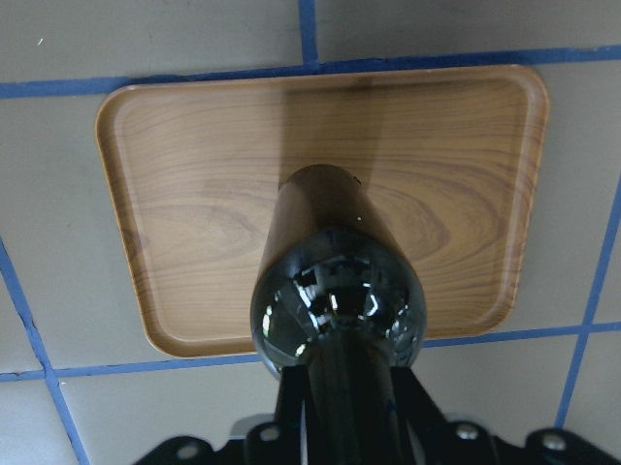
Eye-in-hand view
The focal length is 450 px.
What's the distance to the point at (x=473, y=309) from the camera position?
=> That's 39.4 cm.
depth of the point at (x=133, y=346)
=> Around 38.9 cm.
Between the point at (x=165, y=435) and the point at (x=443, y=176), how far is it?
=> About 35.4 cm, straight-line.
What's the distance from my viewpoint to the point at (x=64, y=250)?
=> Roughly 34.5 cm.
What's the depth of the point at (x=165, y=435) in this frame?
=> Roughly 43.7 cm from the viewpoint.
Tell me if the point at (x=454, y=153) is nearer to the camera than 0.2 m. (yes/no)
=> No.
